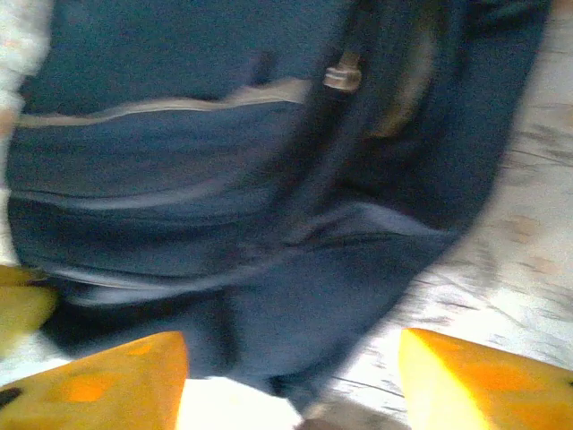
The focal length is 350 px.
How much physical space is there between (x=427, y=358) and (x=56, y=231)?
0.707 feet

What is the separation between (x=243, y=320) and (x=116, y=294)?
0.074m

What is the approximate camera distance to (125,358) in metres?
0.075

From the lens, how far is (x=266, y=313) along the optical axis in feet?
0.608

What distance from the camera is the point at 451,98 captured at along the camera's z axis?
0.579 ft

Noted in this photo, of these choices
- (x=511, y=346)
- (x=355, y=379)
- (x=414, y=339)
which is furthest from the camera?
(x=355, y=379)

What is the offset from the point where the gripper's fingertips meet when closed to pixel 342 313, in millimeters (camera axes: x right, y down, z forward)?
(26, 15, 86)

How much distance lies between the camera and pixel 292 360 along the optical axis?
188 millimetres

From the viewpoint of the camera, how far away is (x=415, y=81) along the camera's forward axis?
0.176m

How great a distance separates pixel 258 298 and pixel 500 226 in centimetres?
13.1

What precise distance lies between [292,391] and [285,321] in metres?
0.048

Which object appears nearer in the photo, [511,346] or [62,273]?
[511,346]

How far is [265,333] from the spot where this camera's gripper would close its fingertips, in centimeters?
9.7

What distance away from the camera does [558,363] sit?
0.517ft

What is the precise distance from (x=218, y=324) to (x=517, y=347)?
149 millimetres

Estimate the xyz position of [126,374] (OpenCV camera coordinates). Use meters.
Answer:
(-0.032, 0.032, 0.068)

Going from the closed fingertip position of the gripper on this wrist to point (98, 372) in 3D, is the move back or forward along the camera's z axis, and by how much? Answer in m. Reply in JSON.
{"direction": "back", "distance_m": 0.023}

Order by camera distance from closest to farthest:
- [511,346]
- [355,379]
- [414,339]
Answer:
[414,339] < [511,346] < [355,379]

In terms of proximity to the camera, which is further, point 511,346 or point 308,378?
point 308,378

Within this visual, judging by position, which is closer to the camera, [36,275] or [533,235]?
[533,235]

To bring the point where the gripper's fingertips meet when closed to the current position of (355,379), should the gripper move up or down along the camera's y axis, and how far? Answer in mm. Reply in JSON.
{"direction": "down", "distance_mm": 55}

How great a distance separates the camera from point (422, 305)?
0.185 meters

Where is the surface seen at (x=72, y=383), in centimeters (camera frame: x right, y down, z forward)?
(-4.3, 3.4, 6.9)

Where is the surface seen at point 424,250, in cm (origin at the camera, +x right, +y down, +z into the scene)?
(6.8, 1.8, 17.5)

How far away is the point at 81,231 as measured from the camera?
20.5 centimetres

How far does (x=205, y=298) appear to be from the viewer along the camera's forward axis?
18.9cm

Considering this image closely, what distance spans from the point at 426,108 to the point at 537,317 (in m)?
0.114
